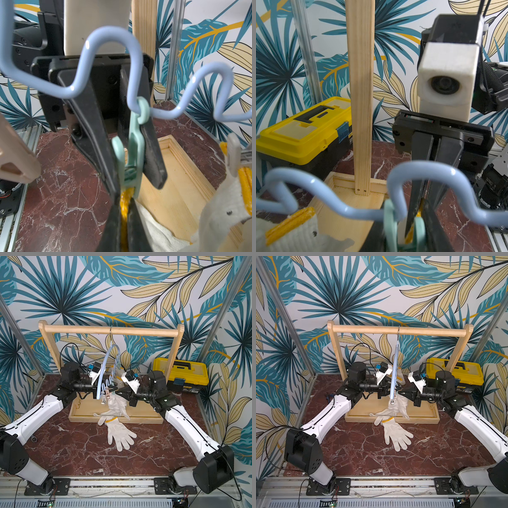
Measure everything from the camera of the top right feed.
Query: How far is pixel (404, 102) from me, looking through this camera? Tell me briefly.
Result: The distance between the lens and pixel (404, 102) is 680mm.
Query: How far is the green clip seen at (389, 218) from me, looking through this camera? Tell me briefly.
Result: The distance between the lens and the green clip seen at (389, 218) is 63mm.
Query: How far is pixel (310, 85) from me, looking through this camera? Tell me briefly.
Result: The distance between the lens and pixel (310, 85) is 716mm.
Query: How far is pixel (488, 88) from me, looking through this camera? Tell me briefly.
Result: The distance between the lens and pixel (488, 88) is 186mm.
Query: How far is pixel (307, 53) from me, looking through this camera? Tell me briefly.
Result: The distance between the lens and pixel (307, 53) is 652mm.
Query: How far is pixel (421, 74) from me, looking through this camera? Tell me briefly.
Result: The distance between the lens and pixel (421, 74) is 77mm.
